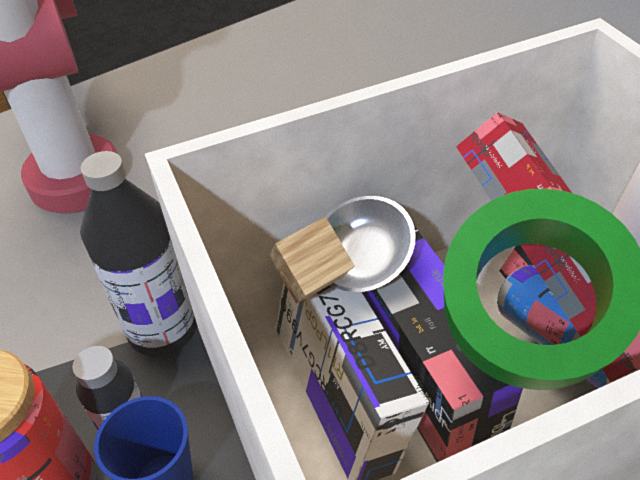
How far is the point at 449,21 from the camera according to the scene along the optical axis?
1009 millimetres

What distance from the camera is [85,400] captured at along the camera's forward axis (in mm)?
517

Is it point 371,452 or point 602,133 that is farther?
point 602,133

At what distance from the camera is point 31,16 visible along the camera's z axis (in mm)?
621

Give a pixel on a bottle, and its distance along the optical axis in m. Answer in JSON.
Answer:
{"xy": [135, 259], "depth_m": 0.530}

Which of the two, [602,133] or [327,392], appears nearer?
[327,392]

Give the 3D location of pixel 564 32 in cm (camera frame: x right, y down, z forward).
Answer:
(20.5, -17.4, 56.6)

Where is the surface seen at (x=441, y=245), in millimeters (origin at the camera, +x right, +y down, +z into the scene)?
(125, 6, 691)

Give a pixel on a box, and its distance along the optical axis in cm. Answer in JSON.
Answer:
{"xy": [352, 379], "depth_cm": 48.9}

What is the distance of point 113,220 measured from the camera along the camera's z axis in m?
0.512

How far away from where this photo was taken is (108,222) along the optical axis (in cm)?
51.3

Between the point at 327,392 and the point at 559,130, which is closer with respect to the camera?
the point at 327,392

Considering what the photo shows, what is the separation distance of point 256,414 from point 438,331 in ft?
0.674

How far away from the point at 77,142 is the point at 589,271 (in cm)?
54.7

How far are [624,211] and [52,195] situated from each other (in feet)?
1.890

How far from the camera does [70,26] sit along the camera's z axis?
9.071ft

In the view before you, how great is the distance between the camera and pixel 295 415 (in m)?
0.577

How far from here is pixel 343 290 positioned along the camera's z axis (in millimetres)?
523

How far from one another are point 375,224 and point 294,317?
0.348ft
